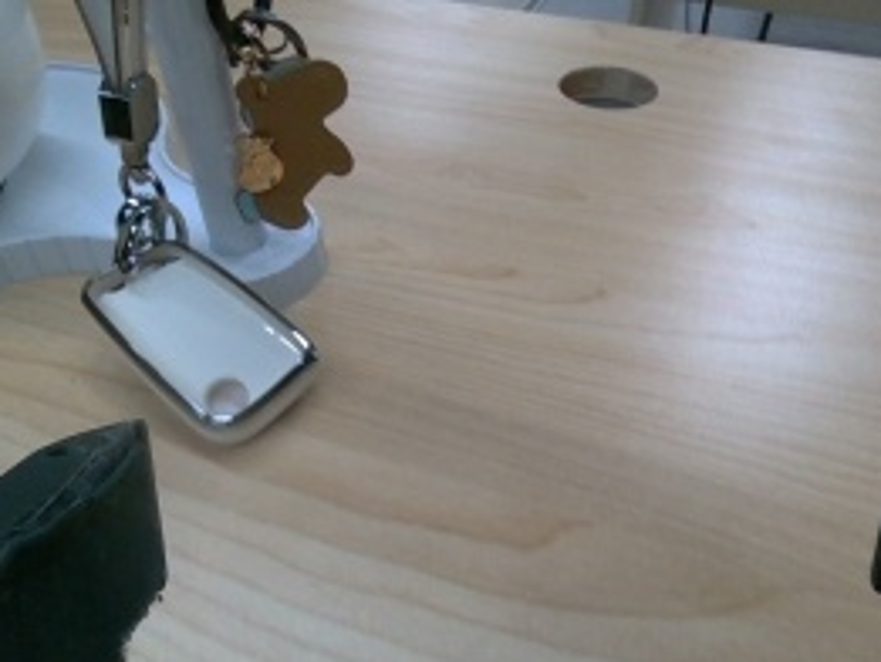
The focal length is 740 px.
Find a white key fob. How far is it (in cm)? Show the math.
Location: (217, 349)
Edges: (152, 380), (245, 287)
Size in the image = sqrt((245 - 152)^2 + (380 - 287)^2) = 132 px
True size ≈ 3.8 cm
Distance from the camera = focal length * true size / size in the image = 740 * 3.8 / 132 = 21.3 cm
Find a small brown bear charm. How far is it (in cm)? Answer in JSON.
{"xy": [288, 96], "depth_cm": 22.1}
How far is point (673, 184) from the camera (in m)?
0.31
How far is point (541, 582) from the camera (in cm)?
18.1
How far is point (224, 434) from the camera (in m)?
0.20
